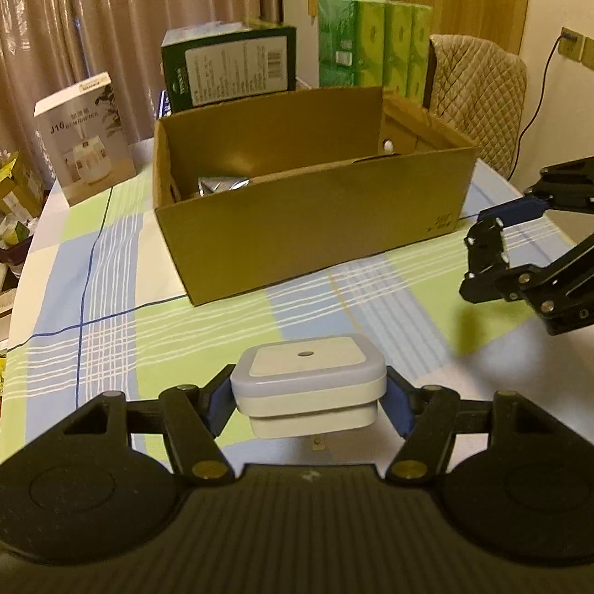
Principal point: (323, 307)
What would the coordinates of the white square night light be in the camera's reference frame (x right, y down, z forward), in centimetres?
Answer: (0.0, 3.1, 11.7)
